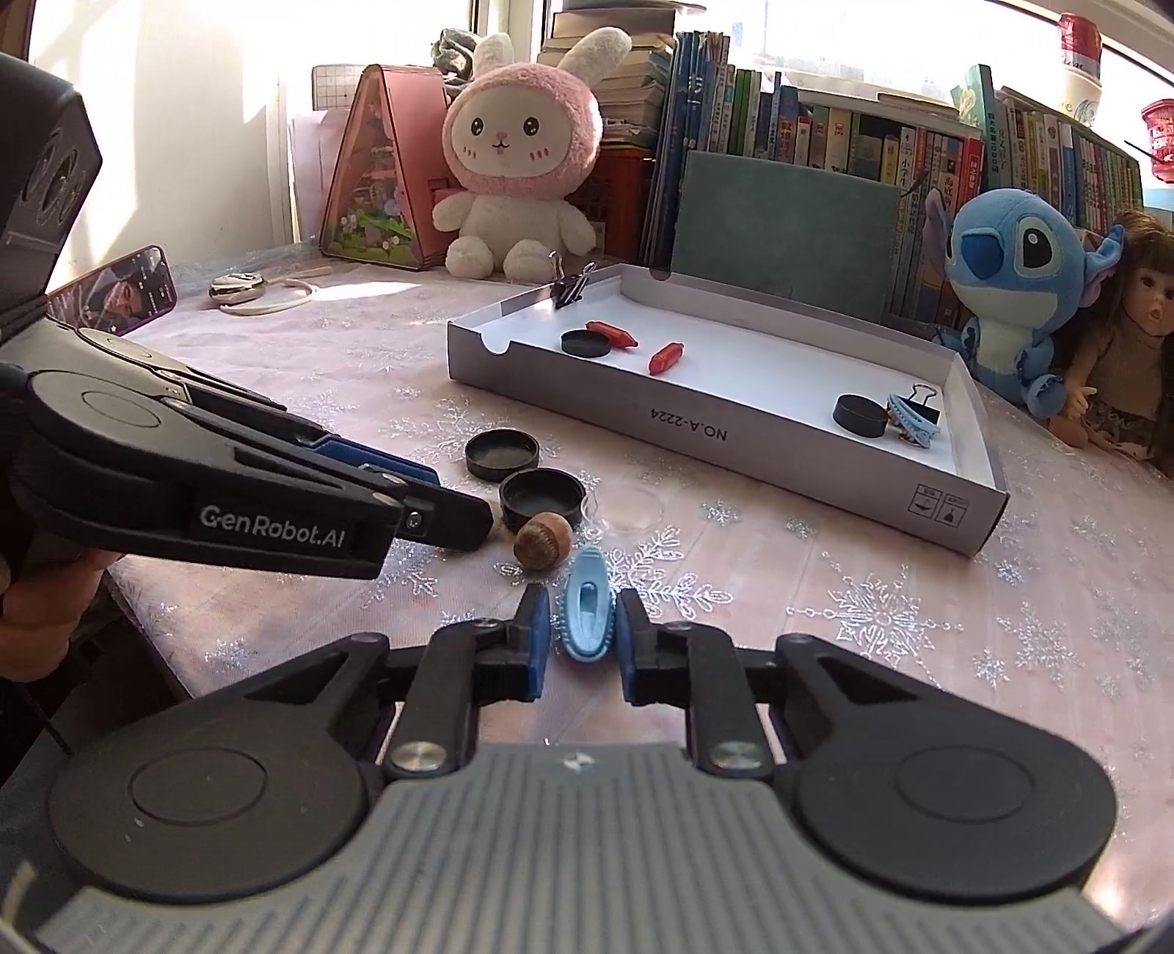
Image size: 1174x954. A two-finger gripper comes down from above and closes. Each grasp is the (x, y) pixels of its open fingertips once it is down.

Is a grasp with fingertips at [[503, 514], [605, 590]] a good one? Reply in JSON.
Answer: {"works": true}

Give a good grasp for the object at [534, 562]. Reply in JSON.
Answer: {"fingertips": [[467, 590], [611, 517]]}

